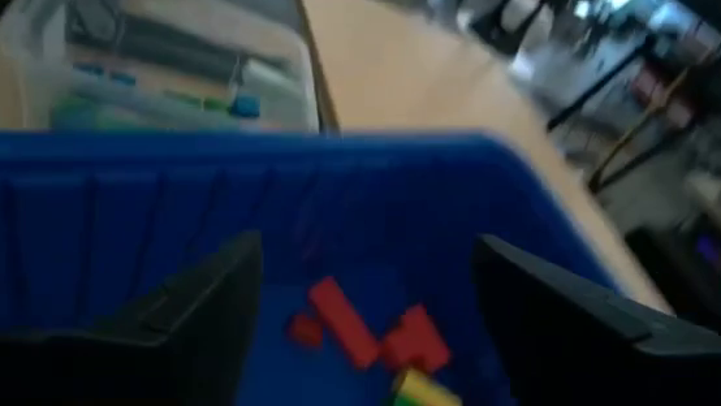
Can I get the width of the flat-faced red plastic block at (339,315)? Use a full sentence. The span of the flat-faced red plastic block at (339,315) from edge to edge is 1.2 in.
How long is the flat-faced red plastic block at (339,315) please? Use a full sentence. The actual length of the flat-faced red plastic block at (339,315) is close to 3.6 in.
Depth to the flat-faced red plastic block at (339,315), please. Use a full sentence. From the viewpoint of this photo, the flat-faced red plastic block at (339,315) is 16.3 in away.
